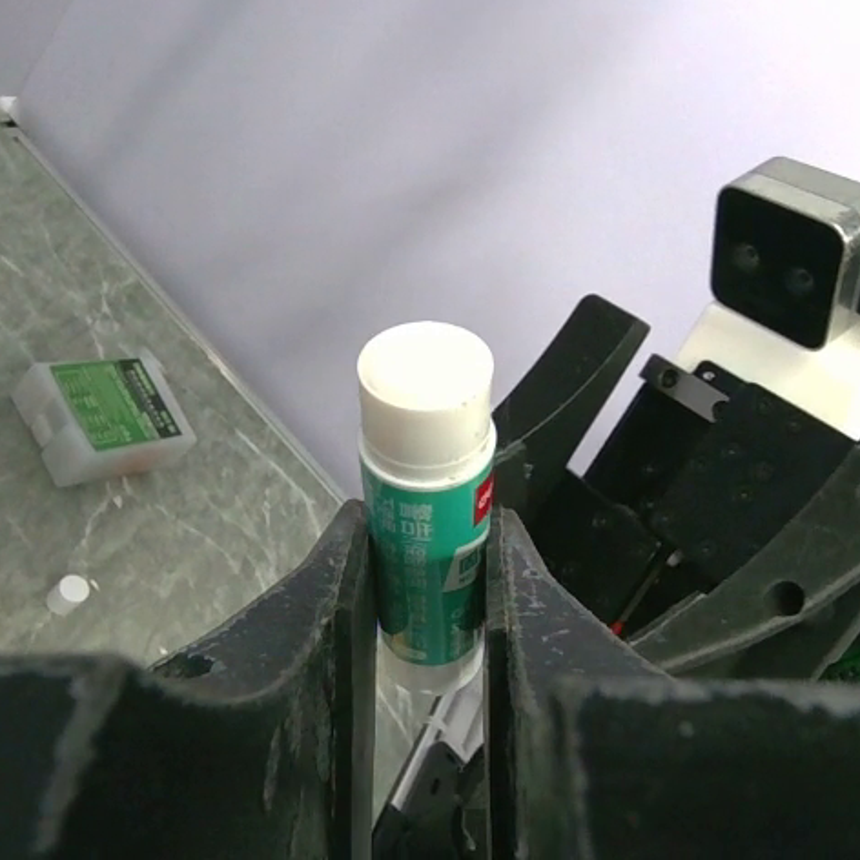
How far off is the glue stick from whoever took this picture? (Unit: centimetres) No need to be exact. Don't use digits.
ten centimetres
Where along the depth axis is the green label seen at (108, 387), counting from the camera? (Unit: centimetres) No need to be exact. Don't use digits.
sixty centimetres
